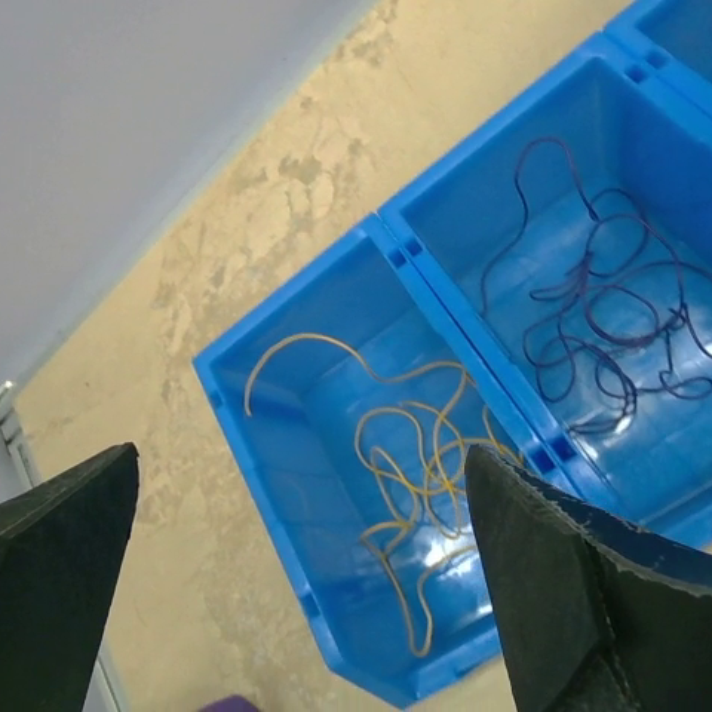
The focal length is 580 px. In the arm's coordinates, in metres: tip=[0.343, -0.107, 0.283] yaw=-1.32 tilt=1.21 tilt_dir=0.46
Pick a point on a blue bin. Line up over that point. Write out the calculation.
Blue bin: pixel (693, 466)
Where the gripper would land: (507, 512)
Error right in the image ≈ 0.108 m
Error up in the image ≈ 0.022 m
Image right, in the arm's axes = (cos(yaw), sin(yaw)) = (cos(-1.32), sin(-1.32)) = (0.248, -0.969)
Image up, in the arm's axes = (-sin(yaw), cos(yaw)) = (0.969, 0.248)
Move = error right * image right + error up * image up = 0.108 * (0.248, -0.969) + 0.022 * (0.969, 0.248) = (0.048, -0.099) m
Goal = tip + move = (0.343, -0.107) + (0.048, -0.099) = (0.391, -0.206) m
Length of the move = sqrt(0.048^2 + (-0.099)^2) = 0.110 m
Lined up before the move (within 0.02 m)? 0.110 >= 0.02, so no
